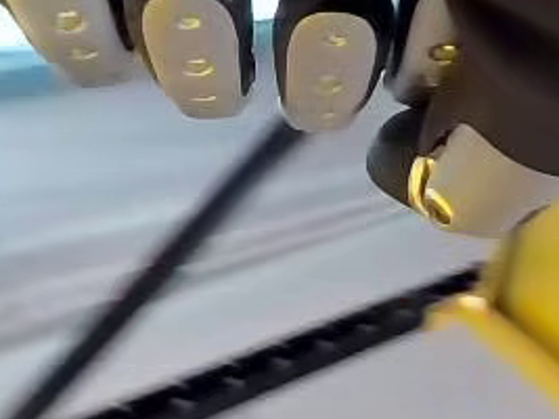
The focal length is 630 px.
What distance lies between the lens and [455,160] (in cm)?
9.3

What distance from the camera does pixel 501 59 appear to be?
6.2cm

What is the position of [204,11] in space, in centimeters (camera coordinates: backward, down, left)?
(-11.5, -3.7, 1.4)

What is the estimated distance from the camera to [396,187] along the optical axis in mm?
135

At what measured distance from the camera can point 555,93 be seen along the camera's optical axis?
60 mm

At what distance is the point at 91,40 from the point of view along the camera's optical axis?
0.130m

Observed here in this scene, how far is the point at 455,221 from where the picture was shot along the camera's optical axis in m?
0.113

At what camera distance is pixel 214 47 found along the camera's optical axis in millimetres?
125

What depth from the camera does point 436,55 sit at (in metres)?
0.100

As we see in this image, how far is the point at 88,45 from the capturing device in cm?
12.9
